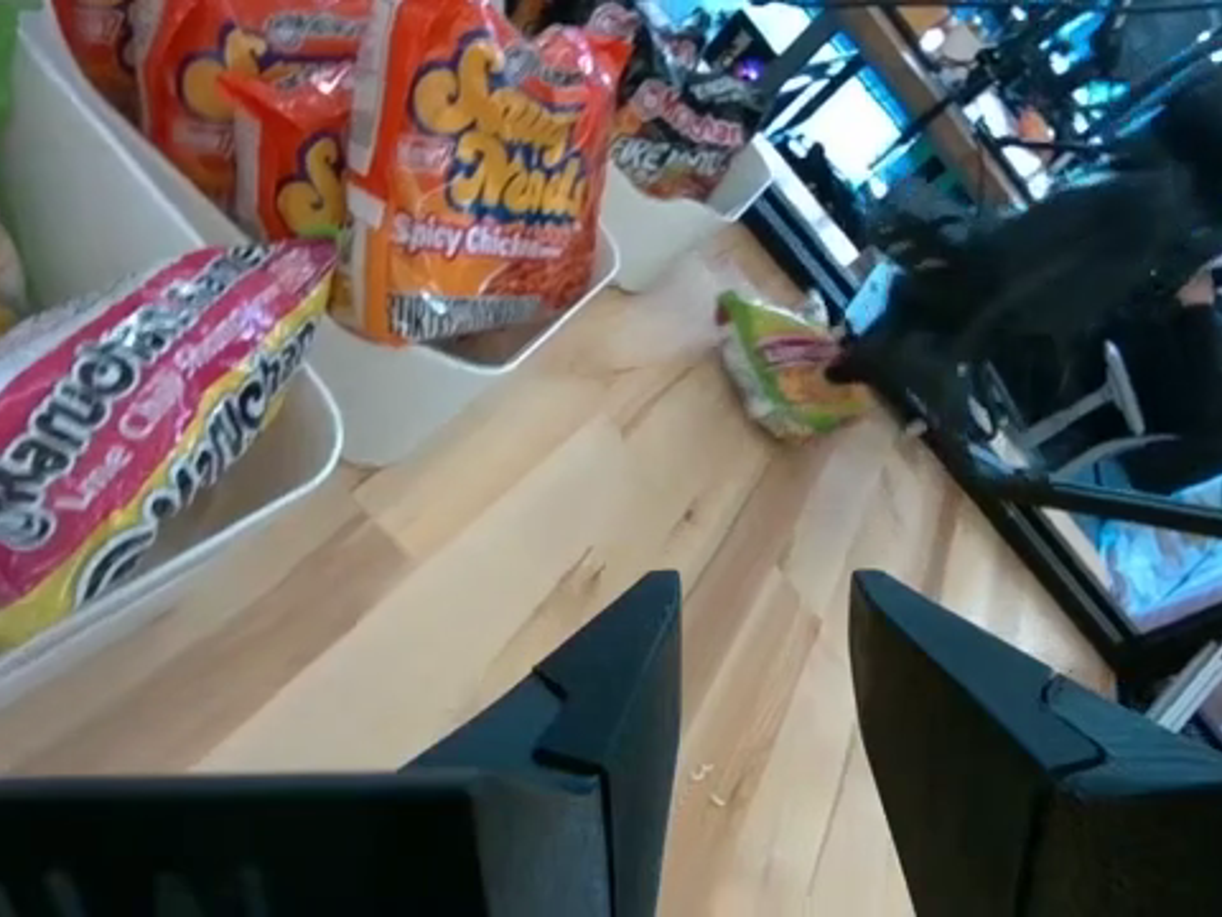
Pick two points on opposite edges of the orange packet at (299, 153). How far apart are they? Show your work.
Real span ≈ 3.1 cm
Endpoints: (237, 159), (341, 149)
Apparent span = √((341 - 237)² + (159 - 149)²) = 104 px
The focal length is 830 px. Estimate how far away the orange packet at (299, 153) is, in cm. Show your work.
Distance = focal length · real span / apparent span = 830 · 3.1 / 104 = 24.7 cm
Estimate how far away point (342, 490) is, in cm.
30.8
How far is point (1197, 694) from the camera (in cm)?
71.2
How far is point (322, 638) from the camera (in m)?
0.274
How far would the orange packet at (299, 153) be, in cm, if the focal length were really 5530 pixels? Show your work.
Distance = focal length · real span / apparent span = 5530 · 3.1 / 104 = 164.8 cm
